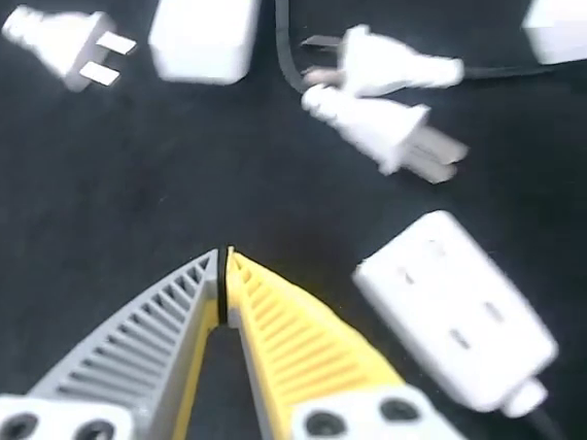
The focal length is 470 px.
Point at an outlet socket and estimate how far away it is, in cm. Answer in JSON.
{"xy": [208, 9], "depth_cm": 15.3}
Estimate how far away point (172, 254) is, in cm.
15.5
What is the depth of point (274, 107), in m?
0.166
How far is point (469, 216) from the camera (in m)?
0.153
